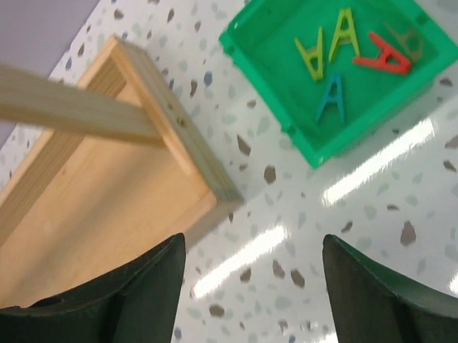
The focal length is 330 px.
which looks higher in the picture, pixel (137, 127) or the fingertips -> pixel (137, 127)
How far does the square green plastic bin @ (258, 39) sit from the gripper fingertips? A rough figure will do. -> 257 mm
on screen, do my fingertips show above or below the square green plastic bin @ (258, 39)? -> below
